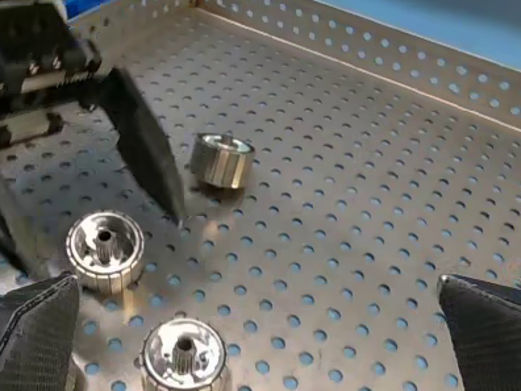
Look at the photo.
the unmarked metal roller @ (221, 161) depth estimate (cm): 29.0
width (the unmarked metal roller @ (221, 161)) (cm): 3.5
